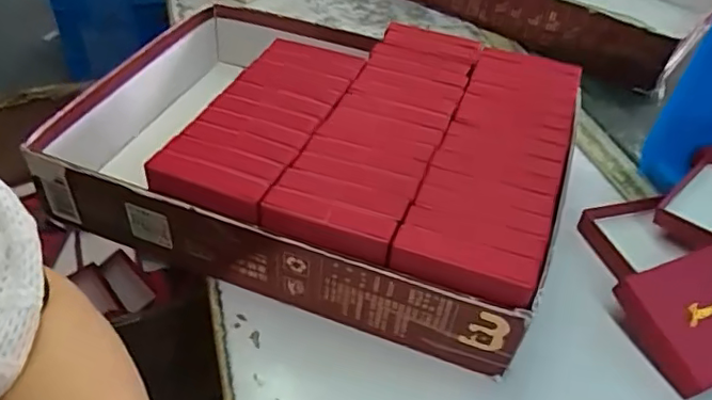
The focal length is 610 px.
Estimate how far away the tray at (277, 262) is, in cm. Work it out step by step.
Edge pixels: (21, 145), (529, 323)
Real size ≈ 47.9 cm
Apparent size = √((529 − 21)² + (323 − 145)²) = 538 px
Depth = focal length × real size / apparent size = 610 × 47.9 / 538 = 54.3 cm
